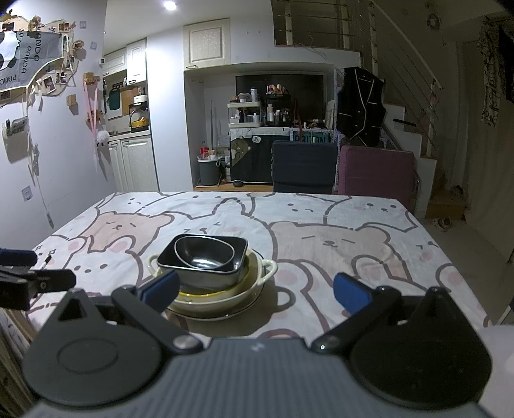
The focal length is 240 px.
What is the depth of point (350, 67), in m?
1.683
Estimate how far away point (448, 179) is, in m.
2.295
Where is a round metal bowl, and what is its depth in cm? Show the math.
Position in the image: (204, 253)
Endpoints: (174, 251), (234, 254)
Size in the image = √((234 − 174)² + (254 − 251)²) = 60 px
Real size ≈ 10.0 cm
Distance = focal length × real size / size in the image = 240 × 10.0 / 60 = 40.0 cm
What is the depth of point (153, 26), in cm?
157.1
